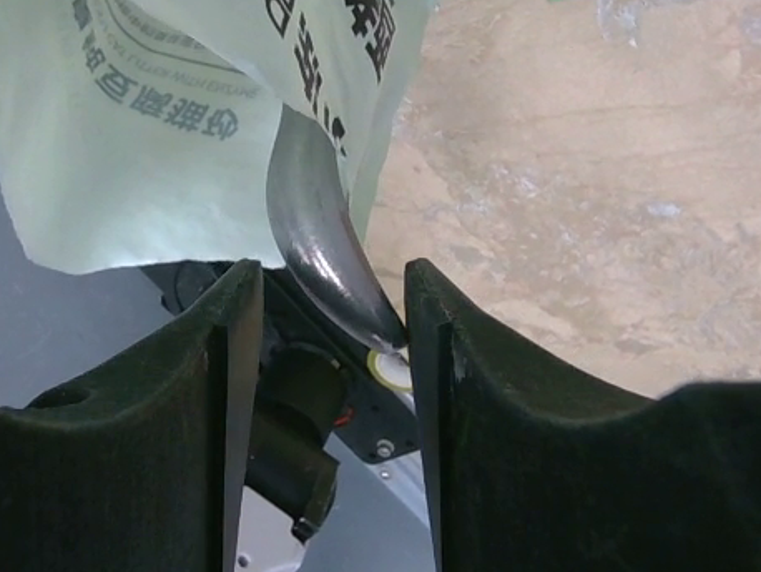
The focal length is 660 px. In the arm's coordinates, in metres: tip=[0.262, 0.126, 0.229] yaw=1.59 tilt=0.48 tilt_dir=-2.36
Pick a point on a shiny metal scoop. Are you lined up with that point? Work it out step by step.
Shiny metal scoop: pixel (314, 233)
Going straight down, the gripper lands at: (486, 14)
Error right in the picture ≈ -0.001 m
Error up in the picture ≈ 0.015 m (as if seen from straight overhead; perspective puts the point's pixel below the landing spot)
Picture right, in the arm's axes = (cos(yaw), sin(yaw)) = (cos(1.59), sin(1.59)) = (-0.019, 1.000)
Picture up, in the arm's axes = (-sin(yaw), cos(yaw)) = (-1.000, -0.019)
Move = error right × picture right + error up × picture up = -0.001 × (-0.019, 1.000) + 0.015 × (-1.000, -0.019) = (-0.015, -0.001) m
Goal = tip + move = (0.262, 0.126) + (-0.015, -0.001) = (0.247, 0.125) m
Distance to move = √((-0.015)² + (-0.001)²) = 0.015 m
Lined up (within 0.02 m)? 0.015 < 0.02, so yes
